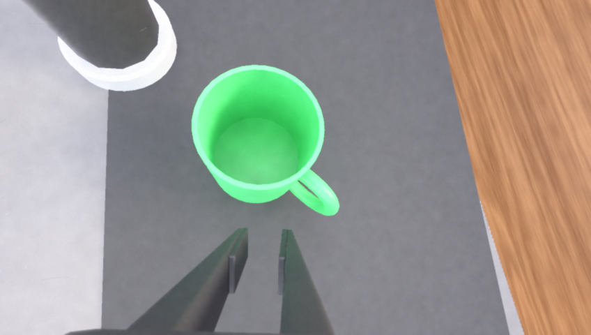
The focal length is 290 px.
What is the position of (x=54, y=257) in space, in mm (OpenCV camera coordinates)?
(-186, 69, 220)

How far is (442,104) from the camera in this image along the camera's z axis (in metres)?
0.304

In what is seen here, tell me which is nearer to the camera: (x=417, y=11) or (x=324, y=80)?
(x=324, y=80)

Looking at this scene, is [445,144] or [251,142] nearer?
[251,142]

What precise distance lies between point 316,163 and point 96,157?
0.618 feet

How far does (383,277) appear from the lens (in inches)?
10.06

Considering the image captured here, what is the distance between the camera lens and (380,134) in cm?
28.5

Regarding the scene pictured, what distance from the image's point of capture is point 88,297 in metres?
0.218

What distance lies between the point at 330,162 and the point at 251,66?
0.122 m

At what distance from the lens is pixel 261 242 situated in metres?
0.245

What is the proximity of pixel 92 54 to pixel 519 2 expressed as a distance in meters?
0.663

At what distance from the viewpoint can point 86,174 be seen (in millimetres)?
236

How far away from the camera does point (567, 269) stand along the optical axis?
0.514 m

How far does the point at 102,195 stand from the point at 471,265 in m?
0.334

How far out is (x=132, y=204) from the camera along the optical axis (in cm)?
23.6

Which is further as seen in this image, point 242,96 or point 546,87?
point 546,87

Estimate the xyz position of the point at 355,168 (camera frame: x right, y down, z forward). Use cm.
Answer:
(5.7, 0.1, 27.3)
